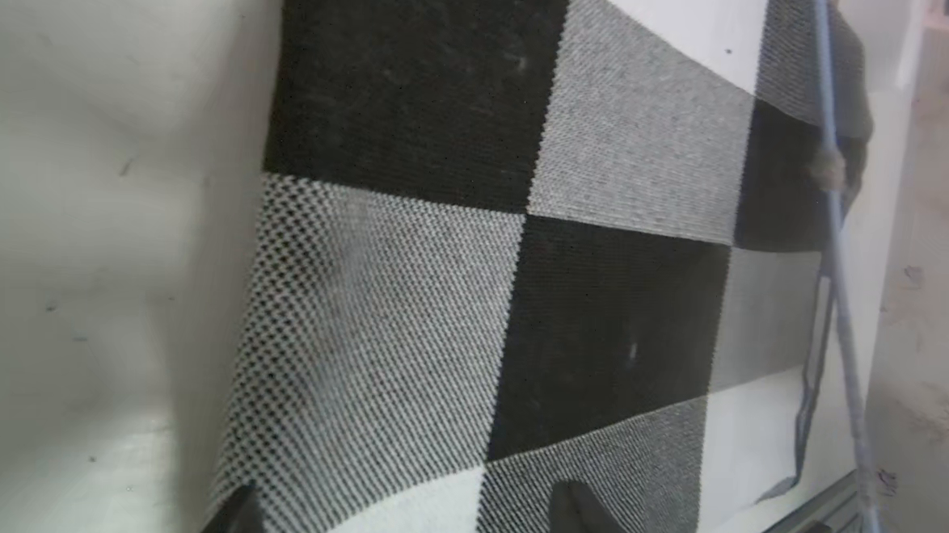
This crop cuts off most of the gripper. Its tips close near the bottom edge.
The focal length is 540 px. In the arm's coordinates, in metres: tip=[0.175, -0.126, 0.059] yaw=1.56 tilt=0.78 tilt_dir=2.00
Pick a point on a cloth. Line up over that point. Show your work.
Cloth: pixel (533, 302)
Where the gripper would land: (298, 412)
Offset right in the image: about 0.086 m
Offset up in the image: about 0.005 m
Image right, in the arm's axes = (cos(yaw), sin(yaw)) = (cos(1.56), sin(1.56)) = (0.011, 1.000)
Image up, in the arm's axes = (-sin(yaw), cos(yaw)) = (-1.000, 0.011)
Move = offset right * image right + offset up * image up = 0.086 * (0.011, 1.000) + 0.005 * (-1.000, 0.011) = (-0.004, 0.086) m
Target = tip + move = (0.175, -0.126) + (-0.004, 0.086) = (0.171, -0.040) m
Length of the move = sqrt((-0.004)^2 + 0.086^2) = 0.086 m
Lined up before the move (within 0.02 m)? 0.086 >= 0.02, so no
